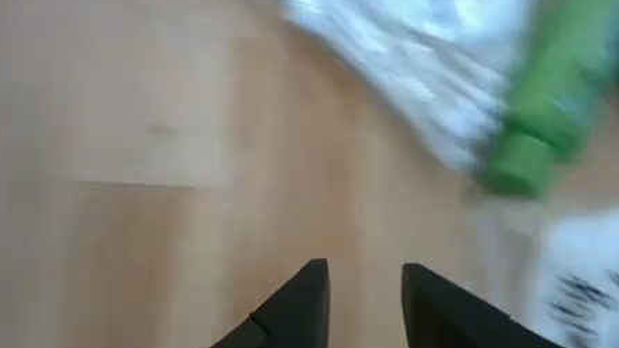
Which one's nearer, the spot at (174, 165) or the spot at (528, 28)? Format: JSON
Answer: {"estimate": "spot at (174, 165)"}
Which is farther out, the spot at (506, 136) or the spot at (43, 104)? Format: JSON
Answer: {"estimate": "spot at (506, 136)"}
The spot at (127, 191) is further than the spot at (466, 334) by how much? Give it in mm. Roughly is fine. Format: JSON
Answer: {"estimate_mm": 59}
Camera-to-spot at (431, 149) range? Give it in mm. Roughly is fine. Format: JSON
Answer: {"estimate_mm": 149}
